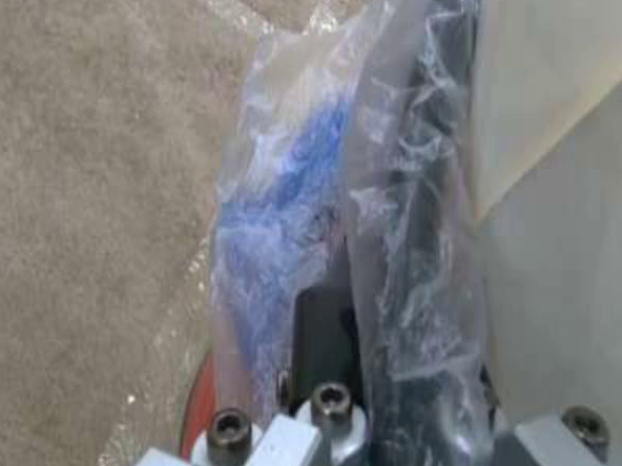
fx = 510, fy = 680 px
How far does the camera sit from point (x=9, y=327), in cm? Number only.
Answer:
43.7
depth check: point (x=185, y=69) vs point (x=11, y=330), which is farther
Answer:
point (x=185, y=69)
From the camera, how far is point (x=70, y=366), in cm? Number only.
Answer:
43.7
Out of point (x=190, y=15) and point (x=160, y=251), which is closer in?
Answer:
point (x=160, y=251)
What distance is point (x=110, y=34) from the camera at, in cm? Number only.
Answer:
62.1
